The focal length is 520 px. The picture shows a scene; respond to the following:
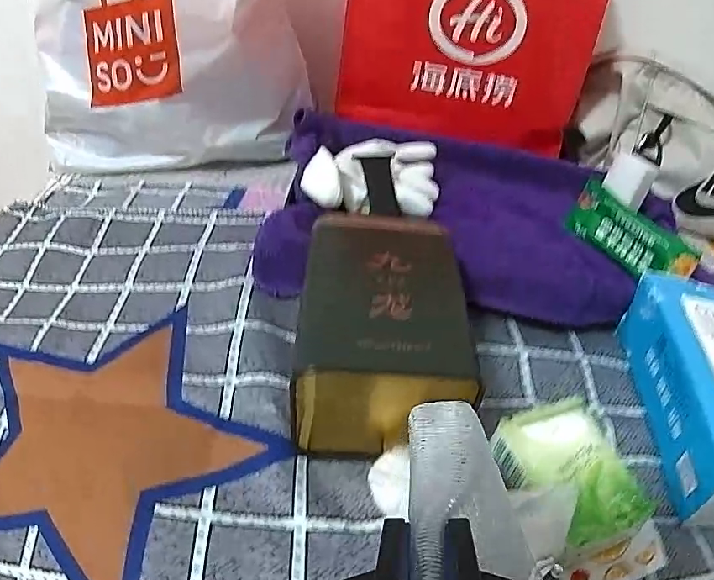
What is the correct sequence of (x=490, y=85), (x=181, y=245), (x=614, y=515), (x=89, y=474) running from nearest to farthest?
1. (x=614, y=515)
2. (x=89, y=474)
3. (x=181, y=245)
4. (x=490, y=85)

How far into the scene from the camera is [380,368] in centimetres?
20.2

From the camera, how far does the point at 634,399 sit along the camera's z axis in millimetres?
286

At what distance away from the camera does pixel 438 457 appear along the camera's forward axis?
0.142 meters

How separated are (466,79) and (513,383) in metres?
0.298

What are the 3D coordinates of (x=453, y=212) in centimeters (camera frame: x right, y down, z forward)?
(7.7, -6.6, 42.1)

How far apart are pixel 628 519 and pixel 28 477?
0.287 m

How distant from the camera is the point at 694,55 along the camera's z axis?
1.648 ft

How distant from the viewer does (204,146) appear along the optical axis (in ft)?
1.377

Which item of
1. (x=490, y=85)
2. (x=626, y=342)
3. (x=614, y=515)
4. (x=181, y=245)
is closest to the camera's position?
(x=614, y=515)

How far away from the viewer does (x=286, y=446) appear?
0.236 m

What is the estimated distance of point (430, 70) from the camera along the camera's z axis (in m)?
0.443

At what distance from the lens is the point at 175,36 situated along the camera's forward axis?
1.120 feet

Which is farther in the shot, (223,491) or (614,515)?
(223,491)

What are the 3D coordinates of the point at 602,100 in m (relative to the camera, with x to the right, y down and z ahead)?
(0.249, -0.215, 0.483)

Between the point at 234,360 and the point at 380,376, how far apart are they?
0.349ft

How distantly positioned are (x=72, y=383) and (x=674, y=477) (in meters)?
0.337

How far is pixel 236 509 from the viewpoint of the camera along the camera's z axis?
0.210 metres

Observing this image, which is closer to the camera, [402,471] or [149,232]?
[402,471]

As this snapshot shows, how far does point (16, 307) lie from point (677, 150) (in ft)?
1.957

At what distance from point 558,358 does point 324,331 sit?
0.167 meters

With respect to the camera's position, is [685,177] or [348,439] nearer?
[348,439]

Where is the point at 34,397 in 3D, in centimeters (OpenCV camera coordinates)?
(-18.0, 4.8, 24.2)
